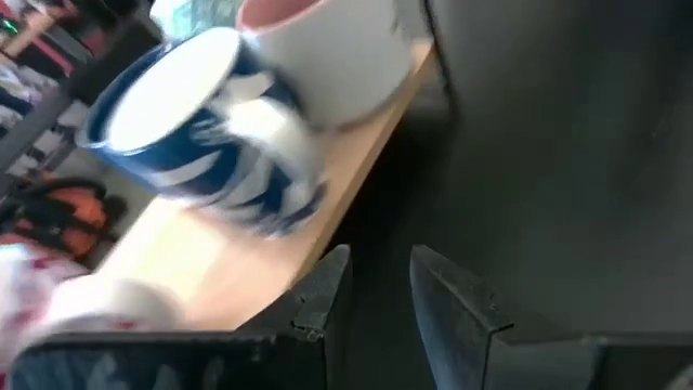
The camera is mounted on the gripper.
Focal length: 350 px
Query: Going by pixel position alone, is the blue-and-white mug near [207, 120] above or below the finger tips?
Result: The blue-and-white mug near [207, 120] appears above the finger tips in the picture.
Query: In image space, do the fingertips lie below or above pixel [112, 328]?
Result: The fingertips appear above pixel [112, 328] in the image.
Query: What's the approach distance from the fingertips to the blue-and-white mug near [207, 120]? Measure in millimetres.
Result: 43 mm.
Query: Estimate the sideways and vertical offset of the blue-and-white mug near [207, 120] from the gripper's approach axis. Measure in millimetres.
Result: Move the gripper 66 mm left and 37 mm up.
